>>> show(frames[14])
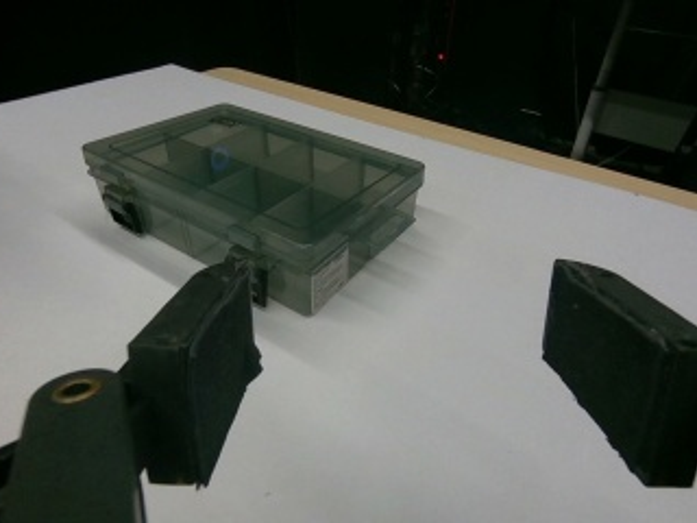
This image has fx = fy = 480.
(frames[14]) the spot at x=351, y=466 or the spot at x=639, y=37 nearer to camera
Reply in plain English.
Comparing the spot at x=351, y=466 with the spot at x=639, y=37, the nearer to the camera is the spot at x=351, y=466.
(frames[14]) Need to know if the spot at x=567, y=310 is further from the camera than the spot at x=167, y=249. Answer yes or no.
no
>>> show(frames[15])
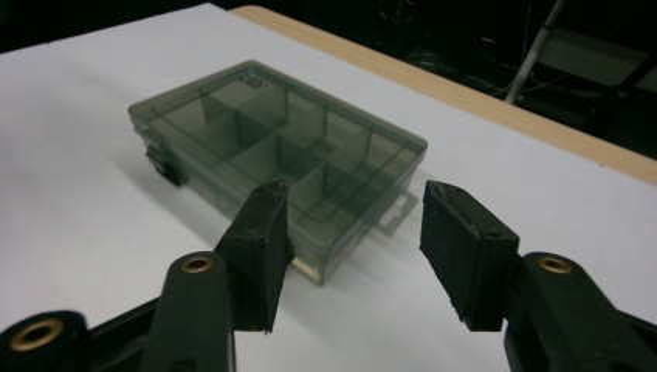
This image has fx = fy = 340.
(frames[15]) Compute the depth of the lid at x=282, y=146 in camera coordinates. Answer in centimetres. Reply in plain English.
From the look of it, the lid at x=282, y=146 is 26.9 cm from the camera.
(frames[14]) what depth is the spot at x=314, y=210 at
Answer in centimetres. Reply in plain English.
The image puts the spot at x=314, y=210 at a depth of 29.7 cm.
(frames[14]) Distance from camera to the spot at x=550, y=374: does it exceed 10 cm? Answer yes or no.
yes
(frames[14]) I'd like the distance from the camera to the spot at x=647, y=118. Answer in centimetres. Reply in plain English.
The image puts the spot at x=647, y=118 at a depth of 145.0 cm.
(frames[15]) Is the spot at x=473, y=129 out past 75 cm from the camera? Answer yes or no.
no
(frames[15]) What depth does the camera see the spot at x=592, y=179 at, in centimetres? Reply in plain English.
The distance from the camera to the spot at x=592, y=179 is 31.0 cm.
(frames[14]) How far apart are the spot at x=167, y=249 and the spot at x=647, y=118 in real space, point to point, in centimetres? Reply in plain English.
Straight-line distance, the spot at x=167, y=249 to the spot at x=647, y=118: 161.2 cm.
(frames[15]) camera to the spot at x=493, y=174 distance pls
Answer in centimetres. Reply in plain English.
The camera is separated from the spot at x=493, y=174 by 30.7 cm.
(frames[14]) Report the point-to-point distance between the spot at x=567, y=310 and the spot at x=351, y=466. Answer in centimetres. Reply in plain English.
In the real scene, the spot at x=567, y=310 and the spot at x=351, y=466 are separated by 13.8 cm, point to point.
